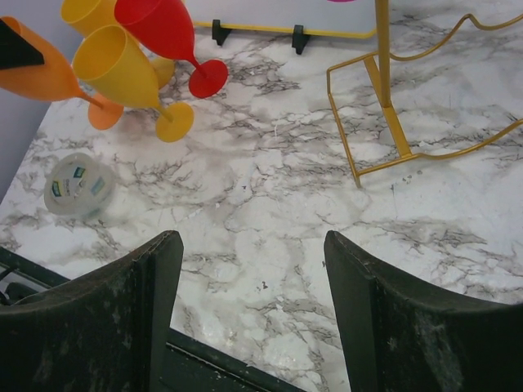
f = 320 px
[INFO] forward TCP travel left to the marble: 8.5 inches
